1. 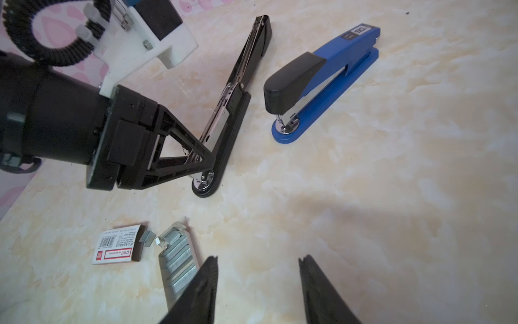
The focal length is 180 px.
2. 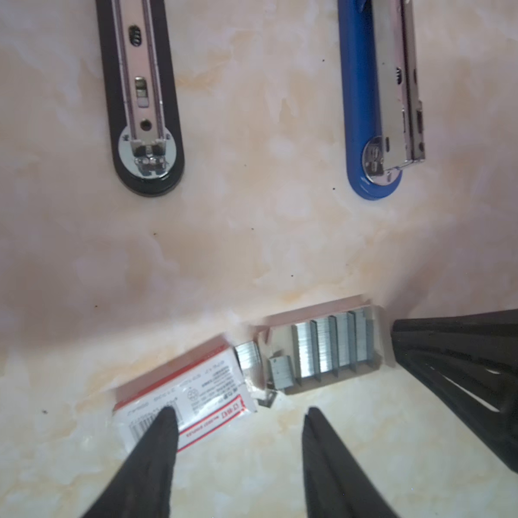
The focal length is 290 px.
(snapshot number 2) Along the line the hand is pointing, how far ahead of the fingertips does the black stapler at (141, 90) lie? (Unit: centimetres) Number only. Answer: 8.7
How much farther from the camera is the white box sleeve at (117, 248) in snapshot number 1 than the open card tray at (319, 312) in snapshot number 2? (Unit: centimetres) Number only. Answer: 3.9
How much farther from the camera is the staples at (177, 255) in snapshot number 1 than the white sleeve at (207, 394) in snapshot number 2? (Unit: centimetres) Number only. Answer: 3.7
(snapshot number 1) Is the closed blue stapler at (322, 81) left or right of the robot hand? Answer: right
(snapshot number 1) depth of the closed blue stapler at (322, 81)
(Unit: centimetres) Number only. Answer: 18.5
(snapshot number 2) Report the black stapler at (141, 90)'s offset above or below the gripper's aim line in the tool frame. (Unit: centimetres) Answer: up 9.3
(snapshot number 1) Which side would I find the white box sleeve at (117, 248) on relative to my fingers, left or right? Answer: left
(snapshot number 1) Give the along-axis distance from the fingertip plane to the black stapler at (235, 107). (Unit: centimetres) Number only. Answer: 18.7
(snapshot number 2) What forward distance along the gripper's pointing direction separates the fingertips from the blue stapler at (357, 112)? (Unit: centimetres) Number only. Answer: 13.3
